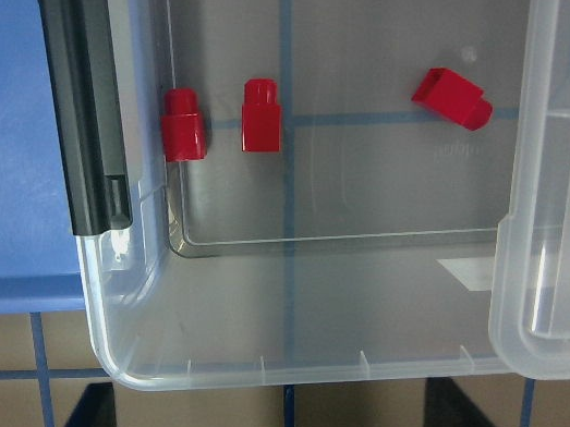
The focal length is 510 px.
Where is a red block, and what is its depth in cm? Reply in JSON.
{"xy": [446, 93], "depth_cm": 39.5}
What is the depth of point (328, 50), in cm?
41.9
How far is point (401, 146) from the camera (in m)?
0.438
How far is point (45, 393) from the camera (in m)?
0.500
